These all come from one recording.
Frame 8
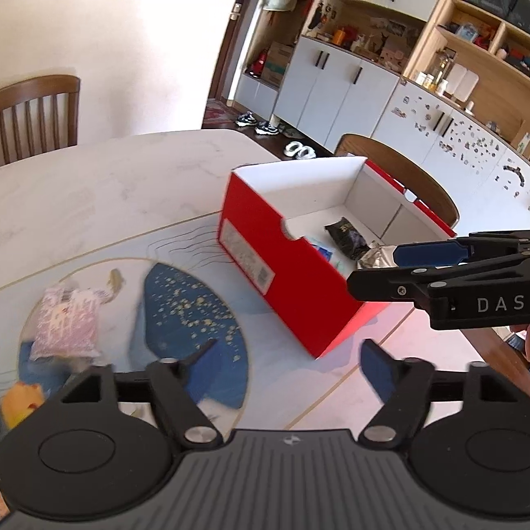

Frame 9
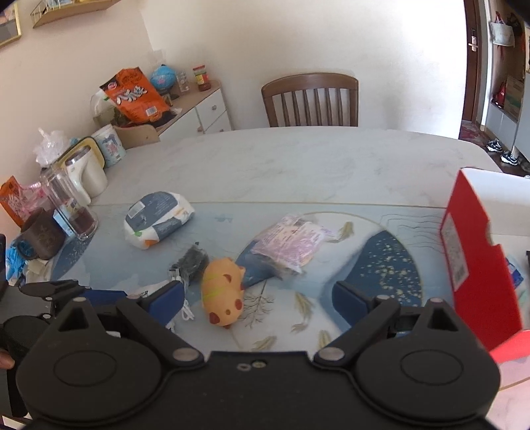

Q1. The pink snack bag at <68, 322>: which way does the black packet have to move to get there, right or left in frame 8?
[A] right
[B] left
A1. B

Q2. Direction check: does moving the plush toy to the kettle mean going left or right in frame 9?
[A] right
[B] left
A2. B

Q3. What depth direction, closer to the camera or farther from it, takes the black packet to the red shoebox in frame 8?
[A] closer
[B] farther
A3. A

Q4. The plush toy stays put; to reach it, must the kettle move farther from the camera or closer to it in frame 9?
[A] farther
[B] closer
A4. B

